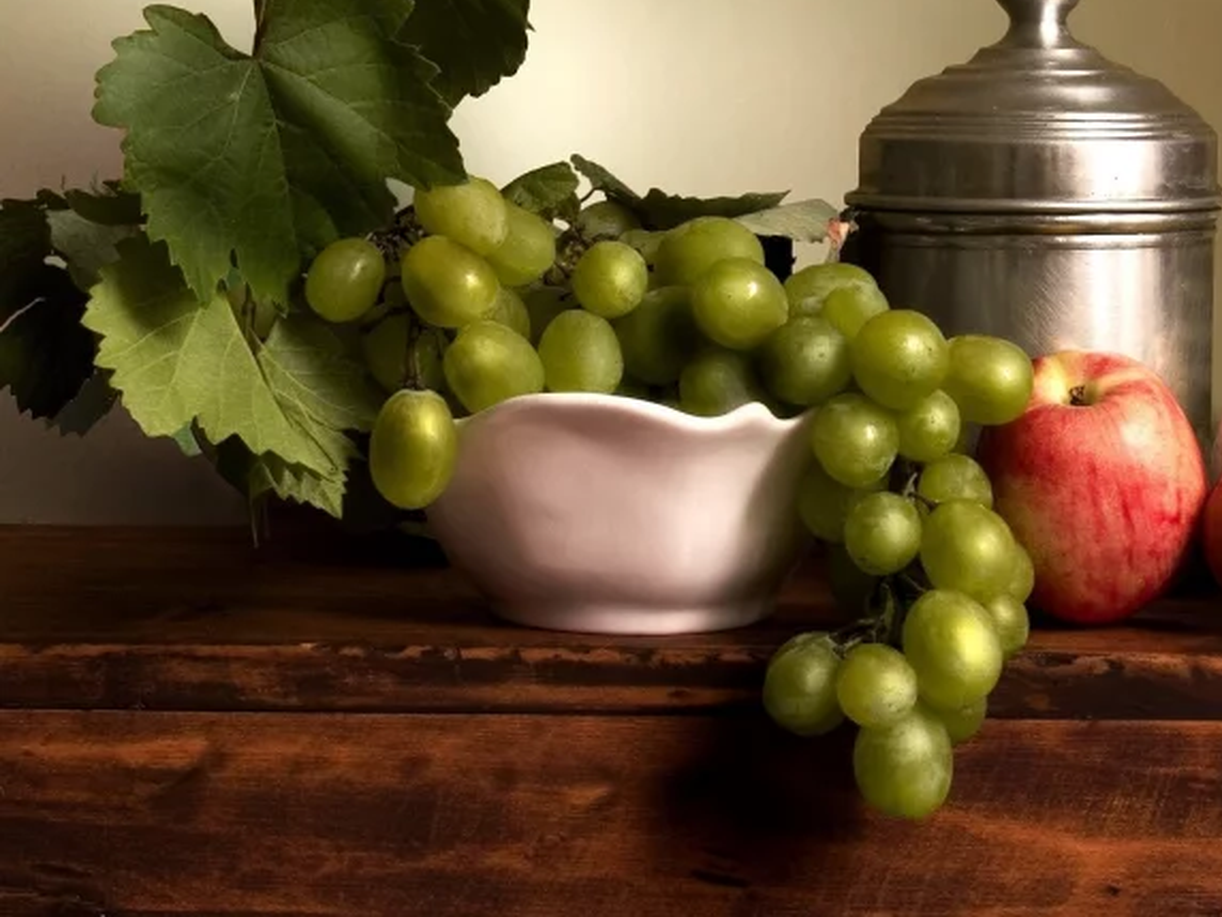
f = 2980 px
the metal canister distance to camera: 93 cm
the canister lid depth (from camera): 93 cm
depth to the bunch of green grapes at pixel (710, 366): 84 cm
